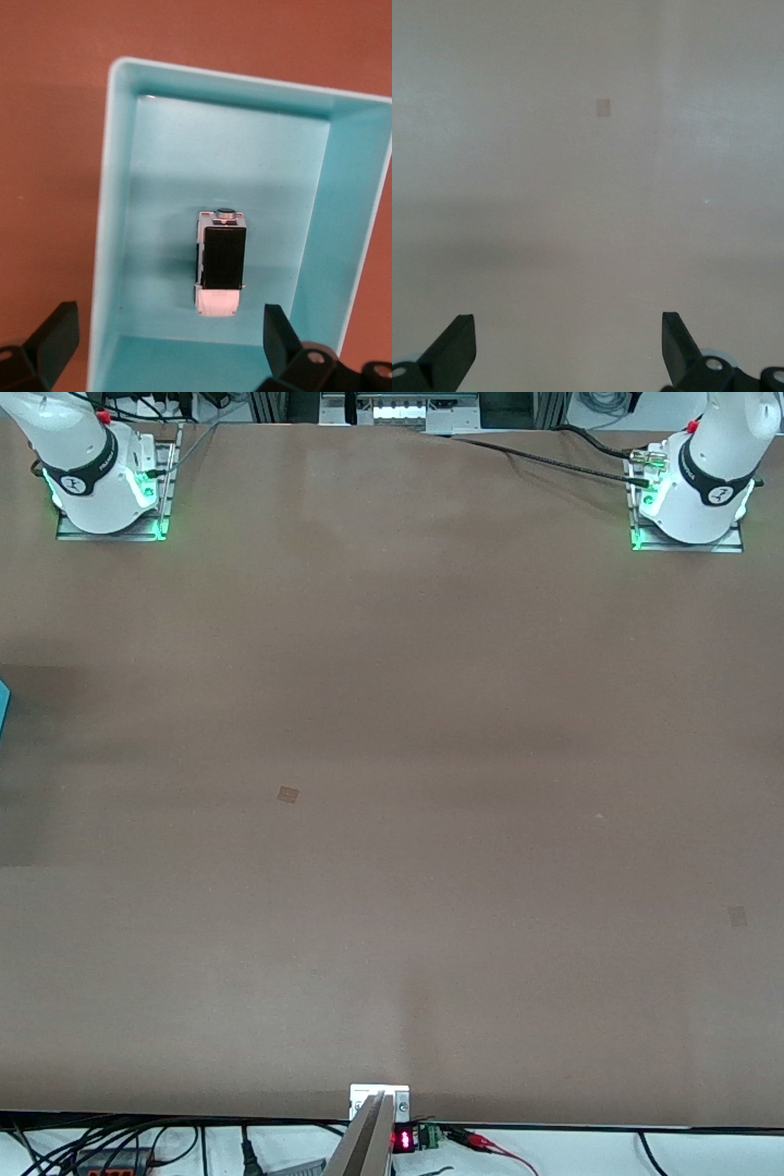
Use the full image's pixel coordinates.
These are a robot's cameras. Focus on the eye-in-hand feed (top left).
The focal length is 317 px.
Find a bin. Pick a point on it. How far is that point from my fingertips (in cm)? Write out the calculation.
Where the fingertips would meet: pixel (173, 312), depth ≈ 16.4 cm
Bin: pixel (106, 204), depth ≈ 26.7 cm
Ahead = object depth − fingertip depth = 26.7 − 16.4 = 10.3 cm
Right of the fingertips ≈ -6.4 cm
Down from the fingertips ≈ -5.4 cm
Straight-line distance = √(ahead² + right² + down²) = √(10.3² + (-6.4)² + (-5.4)²) = 13.3 cm
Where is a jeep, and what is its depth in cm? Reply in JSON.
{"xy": [221, 262], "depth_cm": 32.0}
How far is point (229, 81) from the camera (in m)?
0.260
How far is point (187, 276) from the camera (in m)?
0.376
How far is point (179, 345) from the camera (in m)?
0.387
